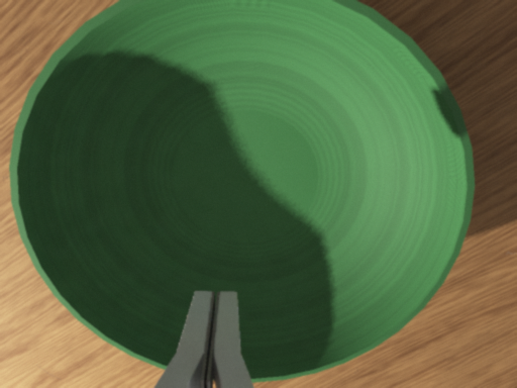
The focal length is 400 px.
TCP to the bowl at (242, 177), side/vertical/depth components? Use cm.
right by 0.8 cm, up by 1.0 cm, forward by 8.3 cm
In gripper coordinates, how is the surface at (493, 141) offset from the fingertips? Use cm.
right by 13.7 cm, up by 2.8 cm, forward by 8.6 cm
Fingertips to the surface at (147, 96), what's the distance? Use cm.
about 10.0 cm
